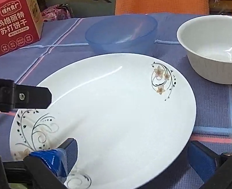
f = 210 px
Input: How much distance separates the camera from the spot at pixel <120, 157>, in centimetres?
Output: 18.5 centimetres.
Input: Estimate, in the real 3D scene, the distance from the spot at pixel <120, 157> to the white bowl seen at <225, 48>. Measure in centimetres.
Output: 20.2 centimetres.
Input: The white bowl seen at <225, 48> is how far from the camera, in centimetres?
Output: 26.2 centimetres.
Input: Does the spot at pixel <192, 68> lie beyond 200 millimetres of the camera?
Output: Yes.
